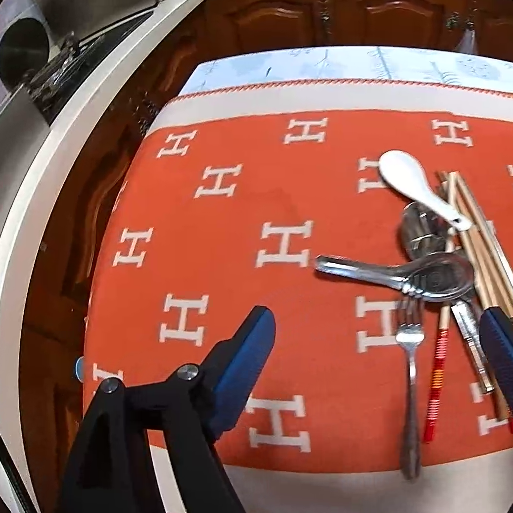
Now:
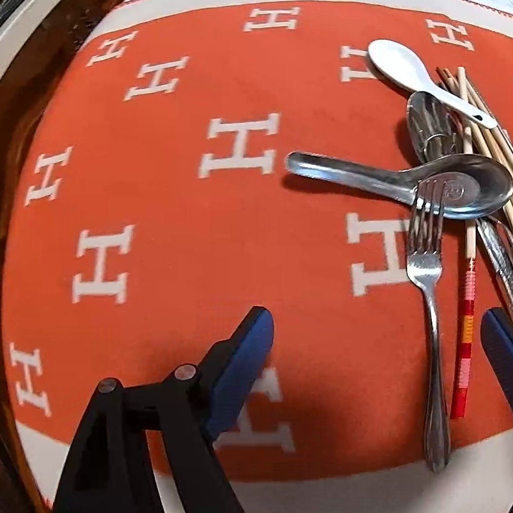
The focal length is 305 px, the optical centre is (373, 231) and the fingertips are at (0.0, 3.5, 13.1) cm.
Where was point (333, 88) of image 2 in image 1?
[352, 199]
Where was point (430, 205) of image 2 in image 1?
[415, 292]
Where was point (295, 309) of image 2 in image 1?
[318, 360]
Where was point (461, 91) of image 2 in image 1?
[450, 195]
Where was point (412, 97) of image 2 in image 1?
[408, 206]
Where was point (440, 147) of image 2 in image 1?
[427, 246]
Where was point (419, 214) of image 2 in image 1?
[407, 298]
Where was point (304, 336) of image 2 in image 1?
[323, 377]
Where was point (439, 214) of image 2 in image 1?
[421, 298]
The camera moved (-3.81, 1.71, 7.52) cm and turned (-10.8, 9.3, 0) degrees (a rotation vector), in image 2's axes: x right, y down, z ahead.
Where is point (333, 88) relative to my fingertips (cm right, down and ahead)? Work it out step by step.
In image 1: (352, 199)
Lens distortion: too large to triangulate
Depth ≈ 20.0 cm
Right of the camera ≈ -2.9 cm
Down from the camera ≈ -10.2 cm
Offset = (right, down, depth) − fingertips = (-2.9, -10.2, 20.0) − (0.0, 3.5, 13.1) = (-2.9, -13.7, 6.9) cm
Between the fingers? no
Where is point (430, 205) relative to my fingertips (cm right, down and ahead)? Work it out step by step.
In image 1: (415, 292)
Lens distortion: small
With the camera's turn undone = (415, 292) rotated by (10.8, -9.3, 0) degrees = (365, 233)
Shift in x = 365 − 430 = -65 px
Pixels from centre = 365 − 373 = -8 px
Depth = (focal length × move right − pixels from centre × move ahead) ÷ shift = (305 × (-3.81) − (-8) × 7.52) ÷ (-65) = (-1162.05 − (-60.16)) ÷ (-65) = -1101.89 ÷ (-65) = 17.0 cm
Right of the camera = (x − centre x) × depth ÷ focal length = (430 − 373) × 17.0 ÷ 305 = 3.2 cm
Down from the camera = (y − centre y) × depth ÷ focal length = (205 − 231) × 17.0 ÷ 305 = -1.4 cm
Offset = (right, down, depth) − fingertips = (3.2, -1.4, 17.0) − (0.0, 3.5, 13.1) = (3.2, -4.9, 3.9) cm
Between the fingers? no
